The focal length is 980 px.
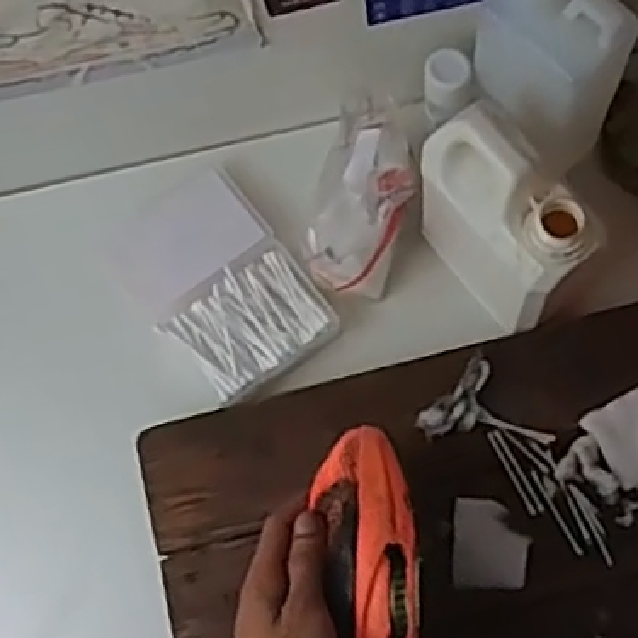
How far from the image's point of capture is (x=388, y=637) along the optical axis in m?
0.545

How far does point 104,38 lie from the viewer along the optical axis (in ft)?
2.098

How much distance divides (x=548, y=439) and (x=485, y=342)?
0.088 meters

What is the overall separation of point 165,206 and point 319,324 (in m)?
0.167

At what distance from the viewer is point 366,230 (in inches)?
27.16

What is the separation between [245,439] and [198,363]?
67 mm

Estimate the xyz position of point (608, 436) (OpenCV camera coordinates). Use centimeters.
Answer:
(20.0, 8.1, 65.7)

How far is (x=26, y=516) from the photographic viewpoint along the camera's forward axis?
0.758 meters

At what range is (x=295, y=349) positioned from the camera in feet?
2.392

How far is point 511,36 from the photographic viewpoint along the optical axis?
63.1 centimetres

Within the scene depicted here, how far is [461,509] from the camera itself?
2.180ft

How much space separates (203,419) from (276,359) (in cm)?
6.7

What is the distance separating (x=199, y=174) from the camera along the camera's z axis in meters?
0.792

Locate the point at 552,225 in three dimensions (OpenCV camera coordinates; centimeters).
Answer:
(14.6, -5.8, 59.8)

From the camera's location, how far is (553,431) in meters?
0.669

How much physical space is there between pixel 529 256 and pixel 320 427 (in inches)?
7.99

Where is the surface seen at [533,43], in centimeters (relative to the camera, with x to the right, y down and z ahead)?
(13.8, -17.7, 61.7)
